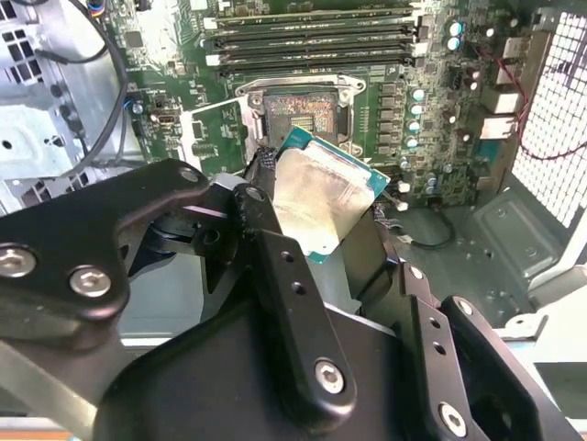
Prompt: is point x=351, y=16 more distant from the lens than point x=61, y=73
Write 1 for yes and 0 for no.
Response: 0

Prompt: What's the camera's distance to point x=329, y=242?
Response: approximately 15.8 cm

Prompt: What distance is point x=481, y=65 from the camera at?
Response: approximately 27.0 cm

Prompt: Checking: how far is point x=375, y=168 from my camera right now?
Response: approximately 32.6 cm

